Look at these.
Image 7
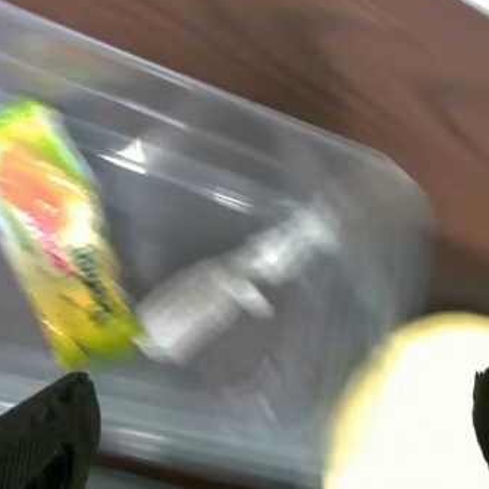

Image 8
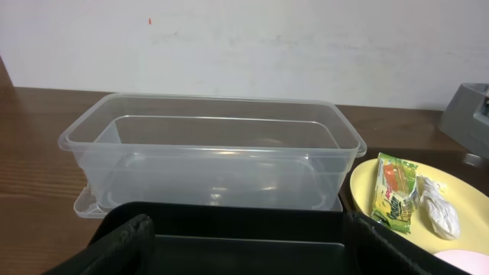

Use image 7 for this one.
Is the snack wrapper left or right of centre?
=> left
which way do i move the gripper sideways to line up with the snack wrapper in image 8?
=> right
